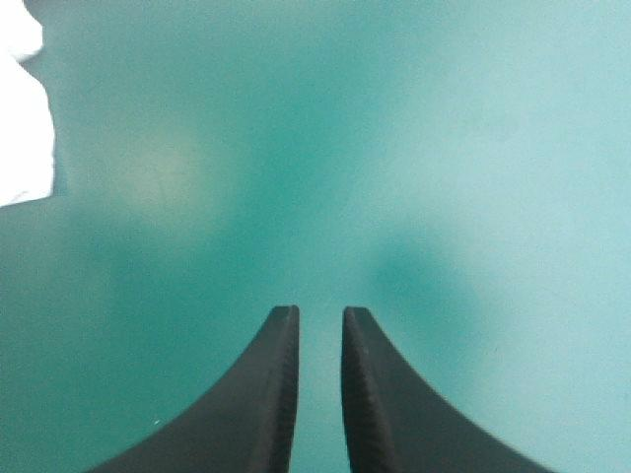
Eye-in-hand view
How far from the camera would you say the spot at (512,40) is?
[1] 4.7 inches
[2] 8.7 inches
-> 2
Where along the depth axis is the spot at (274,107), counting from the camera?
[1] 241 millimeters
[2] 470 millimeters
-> 1
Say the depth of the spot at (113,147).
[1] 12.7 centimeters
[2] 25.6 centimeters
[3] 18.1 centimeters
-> 2
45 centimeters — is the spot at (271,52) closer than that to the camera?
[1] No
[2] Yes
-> 2
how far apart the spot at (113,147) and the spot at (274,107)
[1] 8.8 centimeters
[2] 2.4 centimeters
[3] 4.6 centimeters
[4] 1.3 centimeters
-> 1
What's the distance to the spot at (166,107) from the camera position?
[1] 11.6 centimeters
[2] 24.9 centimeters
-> 2
